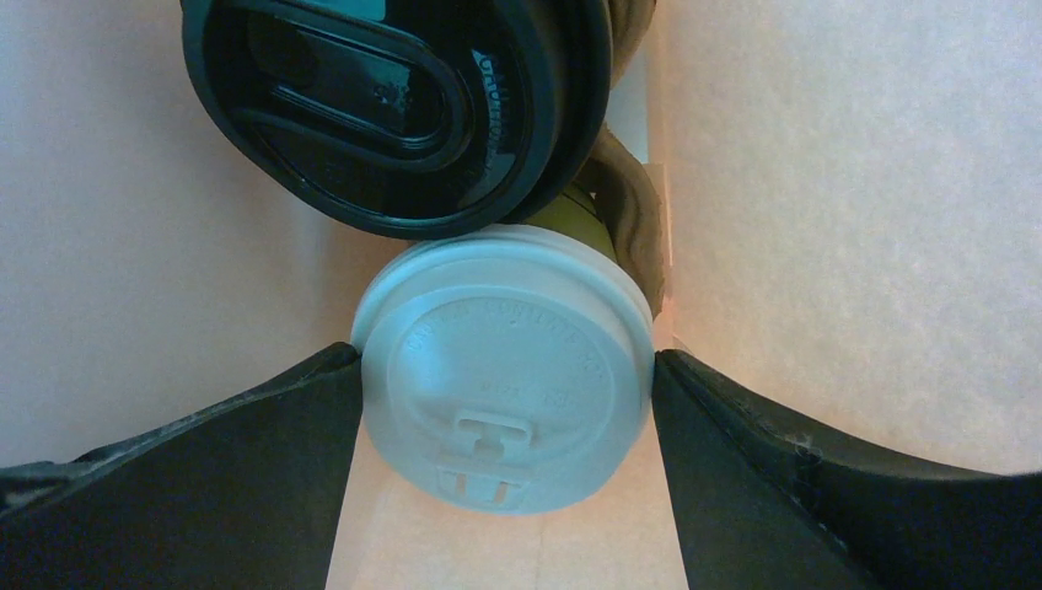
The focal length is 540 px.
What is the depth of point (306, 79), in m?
0.11
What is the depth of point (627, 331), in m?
0.13
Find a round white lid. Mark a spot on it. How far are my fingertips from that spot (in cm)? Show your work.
Where the fingertips would meet: pixel (506, 359), depth ~ 14.9 cm
Round white lid: pixel (500, 334), depth ~ 12.7 cm
Ahead = object depth - fingertip depth = 12.7 - 14.9 = -2.2 cm
Right of the fingertips ~ -0.1 cm
Down from the fingertips ~ -0.9 cm
Total distance = sqrt(ahead**2 + right**2 + down**2) = sqrt((-2.2)**2 + (-0.1)**2 + (-0.9)**2) = 2.4 cm
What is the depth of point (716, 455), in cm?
10.0
